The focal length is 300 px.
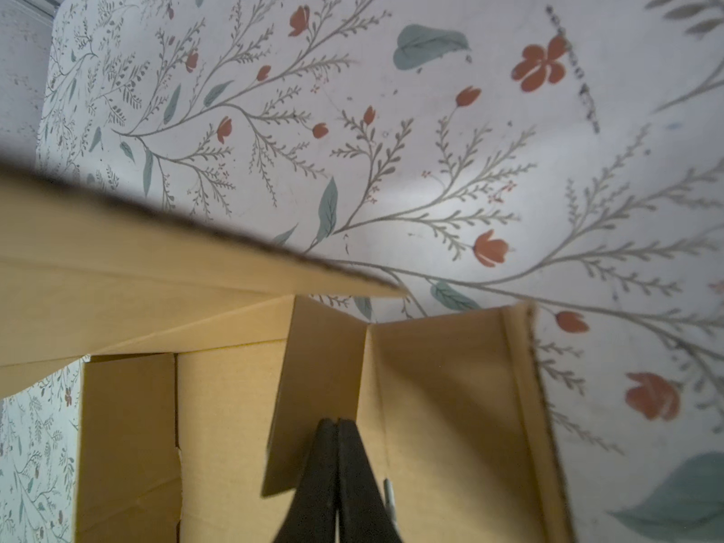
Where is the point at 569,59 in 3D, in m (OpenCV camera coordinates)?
(0.068, -0.065, 0.105)

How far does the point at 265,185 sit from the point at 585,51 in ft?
0.47

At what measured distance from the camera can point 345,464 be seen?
0.243ft

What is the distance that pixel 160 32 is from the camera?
243 millimetres

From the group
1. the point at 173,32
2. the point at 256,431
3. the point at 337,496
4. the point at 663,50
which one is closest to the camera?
the point at 337,496

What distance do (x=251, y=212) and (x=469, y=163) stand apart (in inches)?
4.72

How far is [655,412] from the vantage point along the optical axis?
0.299ft

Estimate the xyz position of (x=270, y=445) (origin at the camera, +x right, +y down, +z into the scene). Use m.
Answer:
(-0.024, 0.043, 0.080)

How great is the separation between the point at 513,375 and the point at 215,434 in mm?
160

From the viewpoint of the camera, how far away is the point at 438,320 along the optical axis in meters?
0.12

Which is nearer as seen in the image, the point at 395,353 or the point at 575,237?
the point at 575,237

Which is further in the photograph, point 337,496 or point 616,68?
point 616,68

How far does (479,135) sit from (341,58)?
8.2 centimetres

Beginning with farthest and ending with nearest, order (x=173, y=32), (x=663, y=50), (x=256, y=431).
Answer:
1. (x=173, y=32)
2. (x=256, y=431)
3. (x=663, y=50)

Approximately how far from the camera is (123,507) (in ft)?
0.52

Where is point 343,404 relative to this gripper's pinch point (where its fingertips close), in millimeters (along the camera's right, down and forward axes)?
(1, -5, 12)

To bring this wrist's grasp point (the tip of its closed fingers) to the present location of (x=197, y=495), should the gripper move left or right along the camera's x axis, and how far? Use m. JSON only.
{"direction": "left", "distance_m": 0.092}

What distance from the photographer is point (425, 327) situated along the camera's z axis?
4.74 inches

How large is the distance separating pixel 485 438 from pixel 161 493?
189 millimetres

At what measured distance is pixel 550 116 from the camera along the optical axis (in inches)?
4.20

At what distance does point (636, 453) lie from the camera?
0.303ft

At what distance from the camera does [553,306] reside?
0.339ft

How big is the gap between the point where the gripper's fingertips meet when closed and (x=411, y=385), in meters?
0.04

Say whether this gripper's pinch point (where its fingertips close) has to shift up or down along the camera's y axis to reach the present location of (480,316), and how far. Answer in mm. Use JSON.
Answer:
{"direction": "up", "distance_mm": 34}

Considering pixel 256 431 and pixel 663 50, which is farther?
pixel 256 431

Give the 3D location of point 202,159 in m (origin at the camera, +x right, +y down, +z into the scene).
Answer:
(-0.111, -0.073, 0.201)

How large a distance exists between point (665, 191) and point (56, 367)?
26.9 centimetres
